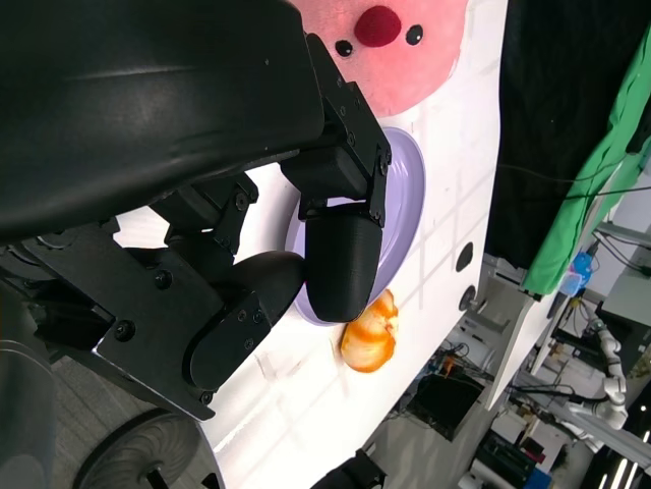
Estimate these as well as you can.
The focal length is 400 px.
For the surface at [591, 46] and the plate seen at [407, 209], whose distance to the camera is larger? surface at [591, 46]
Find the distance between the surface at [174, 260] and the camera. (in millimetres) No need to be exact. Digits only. 88
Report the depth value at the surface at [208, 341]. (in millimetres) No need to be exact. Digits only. 93
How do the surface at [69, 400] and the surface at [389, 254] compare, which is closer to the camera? surface at [389, 254]
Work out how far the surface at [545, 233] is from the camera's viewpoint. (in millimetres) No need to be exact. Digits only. 959
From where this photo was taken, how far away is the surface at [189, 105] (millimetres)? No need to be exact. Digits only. 63
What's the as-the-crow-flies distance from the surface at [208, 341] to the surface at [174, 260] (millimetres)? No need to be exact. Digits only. 20
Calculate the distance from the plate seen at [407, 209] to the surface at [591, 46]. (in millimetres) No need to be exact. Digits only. 555
